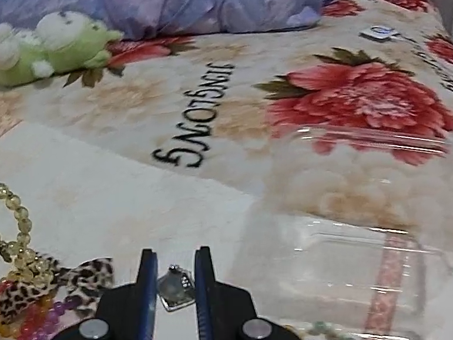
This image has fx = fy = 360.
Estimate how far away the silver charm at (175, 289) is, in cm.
13.2
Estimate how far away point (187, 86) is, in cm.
51.8
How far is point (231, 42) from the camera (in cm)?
66.5
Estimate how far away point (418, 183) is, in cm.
30.2
